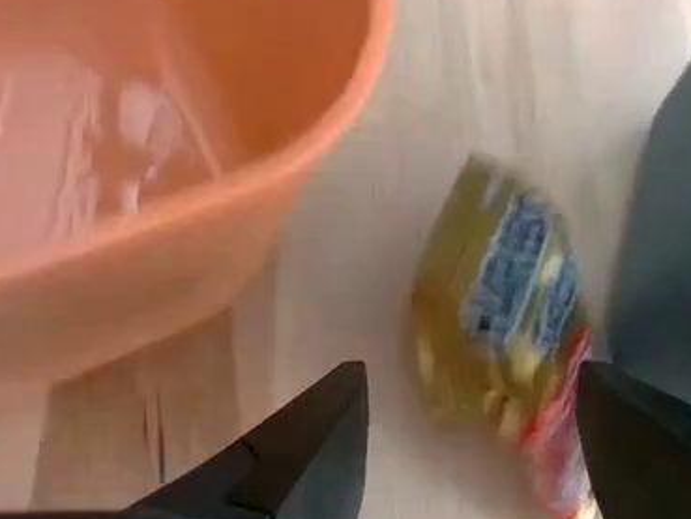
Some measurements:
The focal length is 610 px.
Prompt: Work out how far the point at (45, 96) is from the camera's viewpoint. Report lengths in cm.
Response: About 15.9 cm

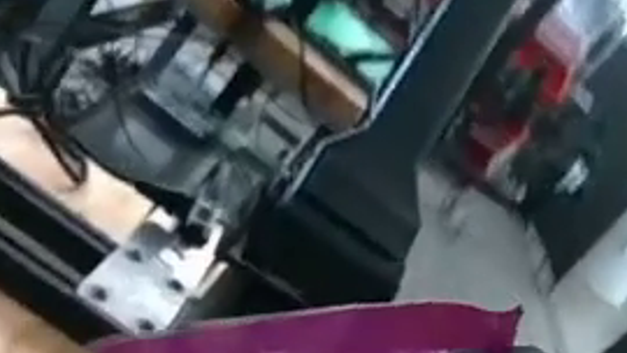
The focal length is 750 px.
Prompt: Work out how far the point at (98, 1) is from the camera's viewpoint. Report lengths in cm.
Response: About 164.0 cm

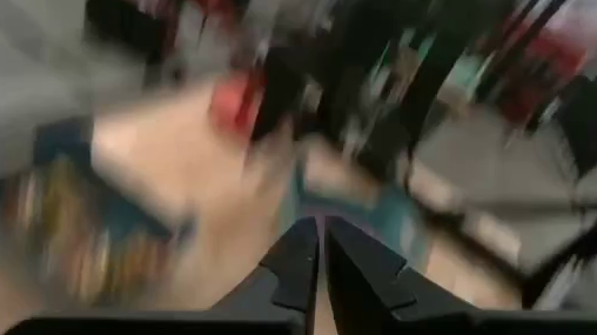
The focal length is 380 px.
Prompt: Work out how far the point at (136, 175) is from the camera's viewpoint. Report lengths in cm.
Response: About 53.9 cm

